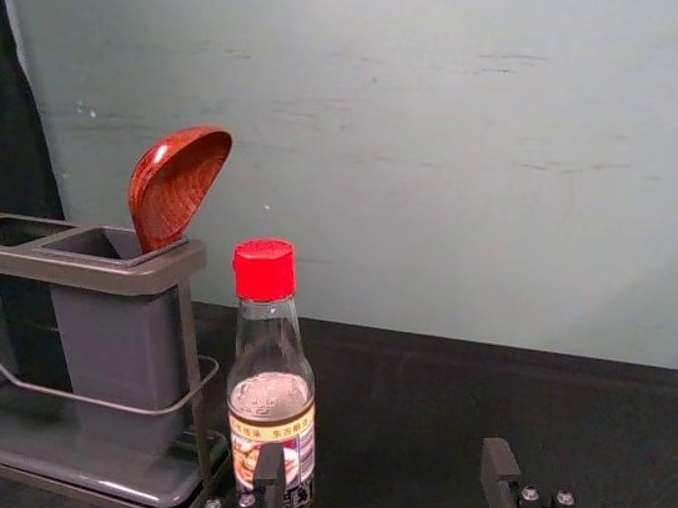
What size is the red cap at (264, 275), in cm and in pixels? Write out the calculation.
True span ~ 3.1 cm
Opposite edges: (263, 238), (265, 301)
Span in pixels = sqrt((265 - 263)**2 + (301 - 238)**2) = 63 px
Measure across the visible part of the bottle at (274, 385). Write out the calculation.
True span ~ 4.5 cm
Opposite edges: (227, 387), (313, 385)
Span in pixels = sqrt((313 - 227)**2 + (387 - 385)**2) = 86 px
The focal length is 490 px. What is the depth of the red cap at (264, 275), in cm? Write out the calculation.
Distance from the camera = focal length * true span / span in pixels = 490 * 3.1 / 63 = 24.1 cm
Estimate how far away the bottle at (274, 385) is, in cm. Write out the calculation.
Distance from the camera = focal length * true span / span in pixels = 490 * 4.5 / 86 = 25.6 cm
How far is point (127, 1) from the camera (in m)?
0.773
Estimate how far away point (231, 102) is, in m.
0.794
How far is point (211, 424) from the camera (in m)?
0.395
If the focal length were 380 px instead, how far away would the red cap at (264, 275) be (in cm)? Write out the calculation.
Distance from the camera = focal length * true span / span in pixels = 380 * 3.1 / 63 = 18.7 cm
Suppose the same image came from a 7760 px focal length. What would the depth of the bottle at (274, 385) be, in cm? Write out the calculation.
Distance from the camera = focal length * true span / span in pixels = 7760 * 4.5 / 86 = 406.0 cm
